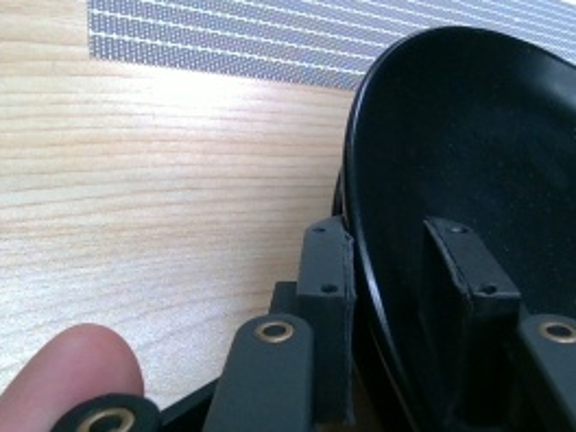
(1) Does the spot at pixel (99, 140) or the spot at pixel (186, 12) sit farther from the camera?
Solution: The spot at pixel (186, 12).
(2) Does the top plate located at (561, 188) or the spot at pixel (461, 291) sit farther from the camera?
Solution: The top plate located at (561, 188).
(3) Does the spot at pixel (110, 282) or the spot at pixel (548, 256) sit farther from the camera?
Solution: The spot at pixel (548, 256).
(4) Does the spot at pixel (557, 238) or the spot at pixel (365, 354) sit farther from the camera?
Solution: The spot at pixel (557, 238).
(5) What's the spatial distance between the spot at pixel (186, 12) and the top plate located at (561, 188)?
Solution: 17.9 cm.
(6) Estimate how far the spot at pixel (365, 354) lies from the spot at pixel (548, 256) in the physical scene.
Solution: 12.9 cm.
(7) What is the distance between the spot at pixel (110, 282) and the spot at pixel (99, 140), measured point to point?
Solution: 5.0 cm.
